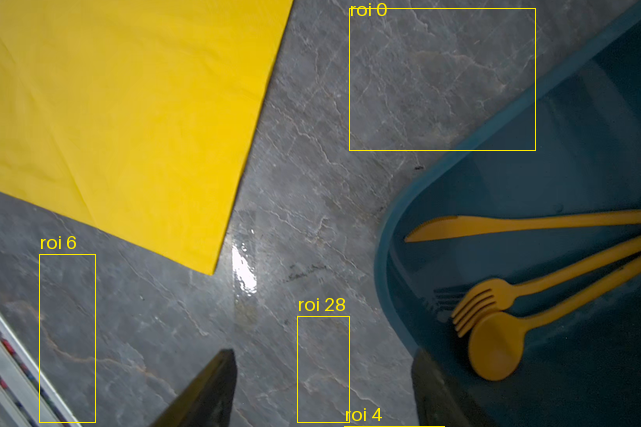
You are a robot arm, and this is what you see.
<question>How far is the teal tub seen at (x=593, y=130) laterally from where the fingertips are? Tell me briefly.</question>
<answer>Close to 17.3 cm right.</answer>
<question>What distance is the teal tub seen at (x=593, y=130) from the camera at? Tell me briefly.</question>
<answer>Roughly 16.6 cm from the viewpoint.</answer>
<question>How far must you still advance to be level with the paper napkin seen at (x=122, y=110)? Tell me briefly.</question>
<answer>I'd say 14.1 cm.</answer>
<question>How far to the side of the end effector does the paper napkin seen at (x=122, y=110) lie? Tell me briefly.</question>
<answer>Close to 14.2 cm left.</answer>
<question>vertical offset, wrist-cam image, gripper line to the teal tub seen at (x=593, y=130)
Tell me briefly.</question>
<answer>Move 5.7 cm up.</answer>
